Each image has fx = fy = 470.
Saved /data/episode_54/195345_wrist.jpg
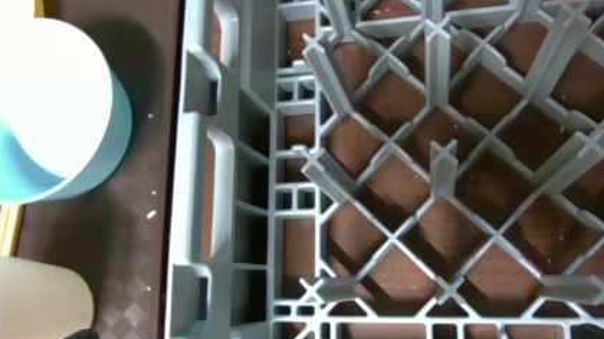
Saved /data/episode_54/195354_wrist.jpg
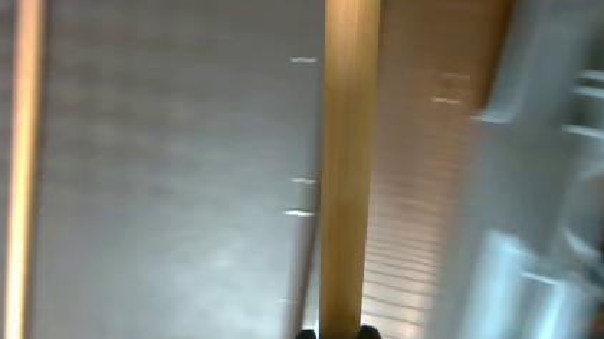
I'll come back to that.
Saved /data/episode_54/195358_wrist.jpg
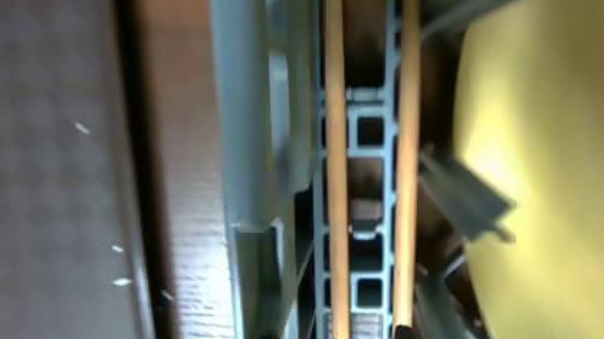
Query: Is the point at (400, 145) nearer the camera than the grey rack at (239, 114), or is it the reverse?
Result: grey rack at (239, 114)
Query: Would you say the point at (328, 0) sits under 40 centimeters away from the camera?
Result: Yes
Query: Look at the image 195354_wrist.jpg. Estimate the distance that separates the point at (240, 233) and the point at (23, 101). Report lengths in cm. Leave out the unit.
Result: 11.9
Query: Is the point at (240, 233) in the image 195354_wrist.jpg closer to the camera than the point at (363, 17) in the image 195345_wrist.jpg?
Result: Yes
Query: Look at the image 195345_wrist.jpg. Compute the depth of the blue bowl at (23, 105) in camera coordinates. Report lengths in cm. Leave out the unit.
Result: 33.9
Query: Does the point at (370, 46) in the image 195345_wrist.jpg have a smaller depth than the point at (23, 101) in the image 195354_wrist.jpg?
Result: No
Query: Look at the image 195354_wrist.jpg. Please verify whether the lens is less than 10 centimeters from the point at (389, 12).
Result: No
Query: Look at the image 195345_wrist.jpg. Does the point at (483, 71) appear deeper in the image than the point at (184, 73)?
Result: Yes
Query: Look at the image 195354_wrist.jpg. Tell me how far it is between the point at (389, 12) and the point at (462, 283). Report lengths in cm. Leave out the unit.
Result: 13.0
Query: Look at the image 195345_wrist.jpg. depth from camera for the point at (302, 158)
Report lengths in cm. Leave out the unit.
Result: 28.4
